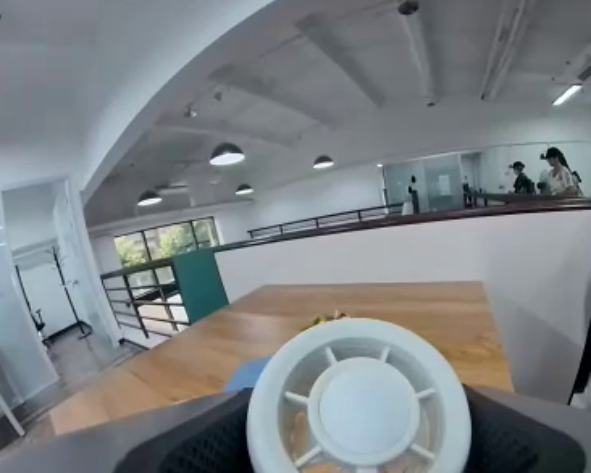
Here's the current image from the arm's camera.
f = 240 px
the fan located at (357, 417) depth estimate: 73 mm
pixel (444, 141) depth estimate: 4616 mm
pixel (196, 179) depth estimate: 6314 mm
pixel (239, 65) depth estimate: 3348 mm
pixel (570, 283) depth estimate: 487 mm
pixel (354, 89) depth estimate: 4463 mm
